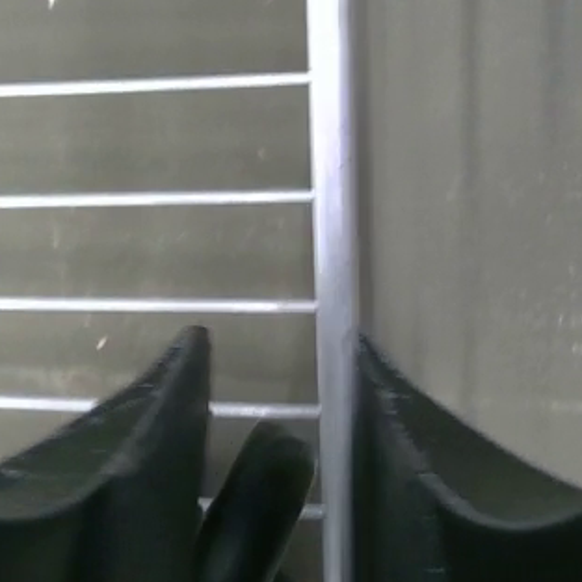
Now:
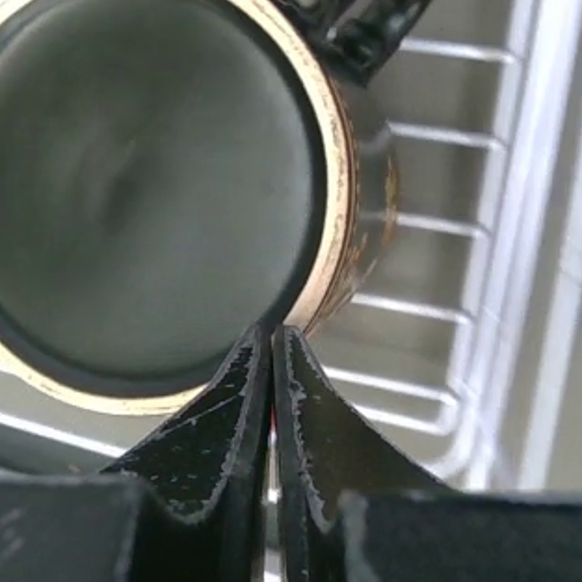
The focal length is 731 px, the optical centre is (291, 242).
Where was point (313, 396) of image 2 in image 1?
on the gripper
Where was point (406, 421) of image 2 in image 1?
out of view
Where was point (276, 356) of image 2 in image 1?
on the gripper
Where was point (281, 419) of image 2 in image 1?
on the gripper
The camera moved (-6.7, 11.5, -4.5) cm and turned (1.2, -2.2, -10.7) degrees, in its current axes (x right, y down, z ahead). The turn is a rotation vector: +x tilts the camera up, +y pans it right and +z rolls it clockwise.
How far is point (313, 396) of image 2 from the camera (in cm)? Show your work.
In image 1: it moves with the camera, so can't triangulate
Estimated depth ≈ 10.3 cm
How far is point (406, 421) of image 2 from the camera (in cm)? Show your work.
In image 1: out of view, so can't triangulate
Estimated depth ≈ 28.5 cm
